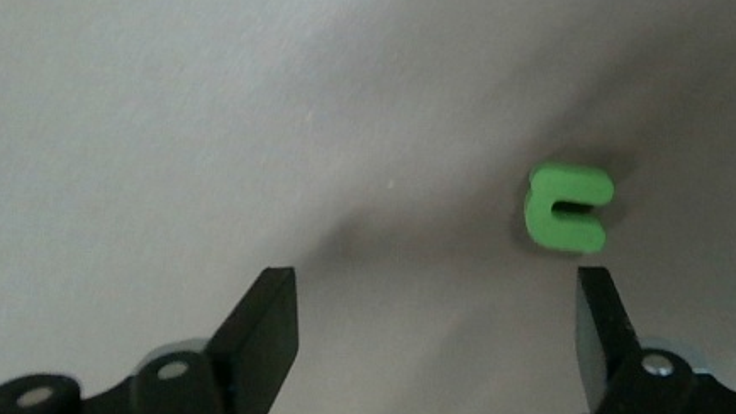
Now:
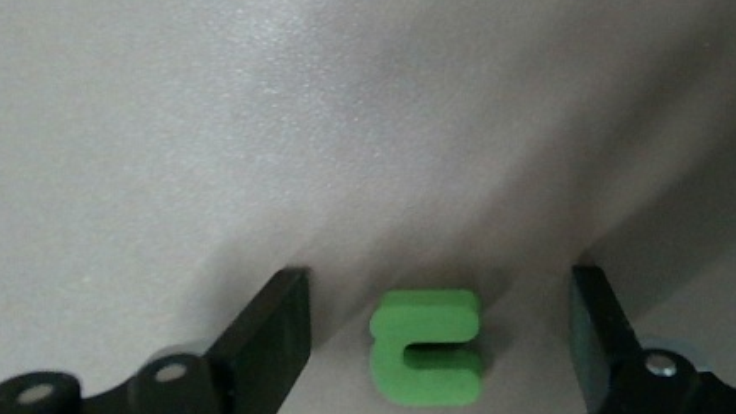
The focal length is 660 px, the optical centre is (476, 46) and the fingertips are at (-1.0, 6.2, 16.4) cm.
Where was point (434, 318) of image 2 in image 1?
[580, 183]
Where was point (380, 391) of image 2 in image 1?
[529, 232]
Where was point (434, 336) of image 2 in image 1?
[578, 197]
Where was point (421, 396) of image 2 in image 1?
[559, 240]
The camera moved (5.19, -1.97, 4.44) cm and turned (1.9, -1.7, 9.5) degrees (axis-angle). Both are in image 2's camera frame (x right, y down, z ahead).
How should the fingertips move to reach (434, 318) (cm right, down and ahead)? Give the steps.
Match in image 1: (580, 183)
Lens distortion: small
With the camera's turn undone = (580, 183) rotated by (-1.9, 1.7, -9.5) degrees = (624, 186)
Disparity in x = 624 − 434 = 190 px
Pixels from centre = 624 − 476 = 148 px
Depth = (focal length × move right − pixels from centre × move ahead) ÷ disparity = (660 × 5.19 − 148 × 4.44) ÷ 190 = (3425.4 − 657.12) ÷ 190 = 2768.28 ÷ 190 = 14.6 cm
Right of the camera = (x − centre x) × depth ÷ focal length = (434 − 476) × 14.6 ÷ 660 = -0.9 cm
Down from the camera = (y − centre y) × depth ÷ focal length = (318 − 46) × 14.6 ÷ 660 = 6.0 cm
From the fingertips = (right, down, depth) − fingertips = (-0.9, 6.0, 14.6) − (-1.0, 6.2, 16.4) = (0.1, -0.2, -1.8) cm
Would closing now pinch that exact spot? yes
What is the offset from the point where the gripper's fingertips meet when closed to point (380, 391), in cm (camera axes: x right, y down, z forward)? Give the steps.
Match in image 1: (529, 232)
Lens distortion: small
With the camera's turn undone = (529, 232) rotated by (-1.9, 1.7, -9.5) degrees = (582, 243)
Disparity in x = 582 − 380 = 202 px
Pixels from centre = 582 − 476 = 106 px
Depth = (focal length × move right − pixels from centre × move ahead) ÷ disparity = (660 × 5.19 − 106 × 4.44) ÷ 202 = (3425.4 − 470.64) ÷ 202 = 2954.76 ÷ 202 = 14.6 cm
Right of the camera = (x − centre x) × depth ÷ focal length = (380 − 476) × 14.6 ÷ 660 = -2.1 cm
Down from the camera = (y − centre y) × depth ÷ focal length = (391 − 46) × 14.6 ÷ 660 = 7.6 cm
From the fingertips = (right, down, depth) − fingertips = (-2.1, 7.6, 14.6) − (-1.0, 6.2, 16.4) = (-1.1, 1.4, -1.8) cm
Would closing now pinch that exact spot? maybe
